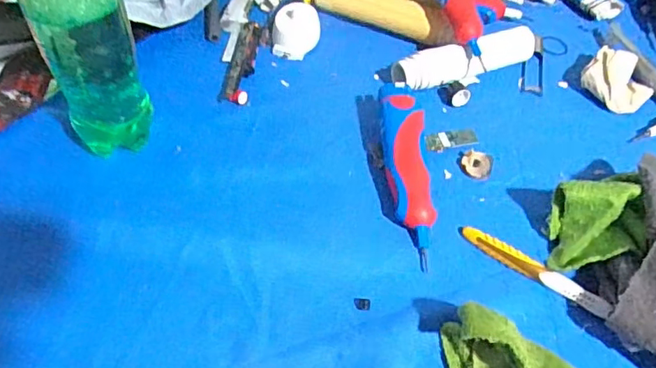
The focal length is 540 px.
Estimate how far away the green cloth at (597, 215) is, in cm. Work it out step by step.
Edge pixels: (546, 222), (646, 222)
Actual span across the view ≈ 7.1 cm
Apparent span = 646 − 546 = 100 px
Distance = focal length × actual span ÷ apparent span = 540 × 7.1 ÷ 100 = 38.3 cm
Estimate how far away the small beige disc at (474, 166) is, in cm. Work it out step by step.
Edge pixels: (459, 164), (492, 164)
Actual span across the view ≈ 2.7 cm
Apparent span = 492 − 459 = 33 px
Distance = focal length × actual span ÷ apparent span = 540 × 2.7 ÷ 33 = 44.2 cm
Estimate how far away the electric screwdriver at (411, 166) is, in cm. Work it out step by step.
Edge pixels: (400, 87), (422, 270)
Actual span across the view ≈ 14.2 cm
Apparent span = √((422 − 400)² + (270 − 87)²) = 184 px
Distance = focal length × actual span ÷ apparent span = 540 × 14.2 ÷ 184 = 41.7 cm
